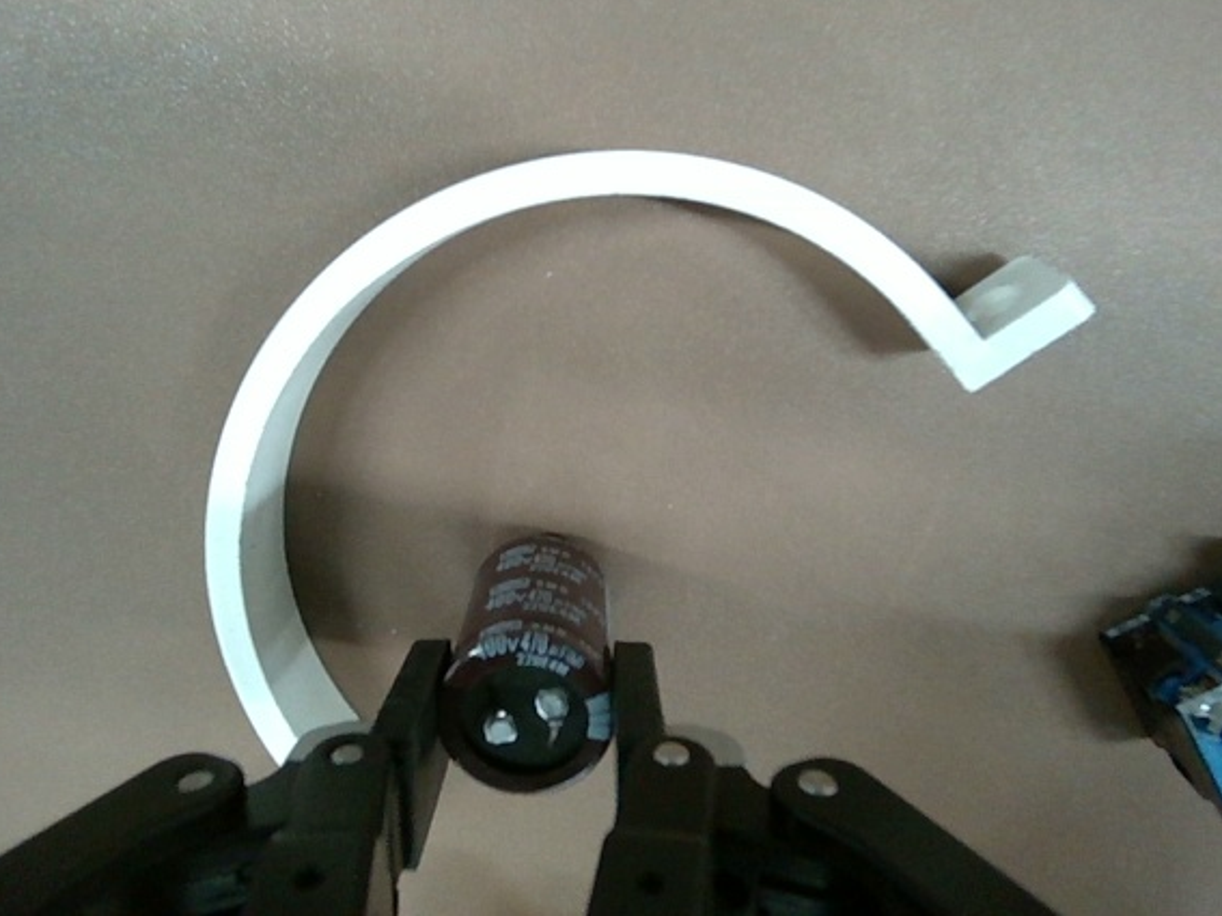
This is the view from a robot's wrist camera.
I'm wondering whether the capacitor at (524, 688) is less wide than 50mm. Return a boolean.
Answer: True
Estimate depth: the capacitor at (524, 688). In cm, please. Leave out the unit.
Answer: 13.9
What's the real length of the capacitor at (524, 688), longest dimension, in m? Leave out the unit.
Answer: 0.050
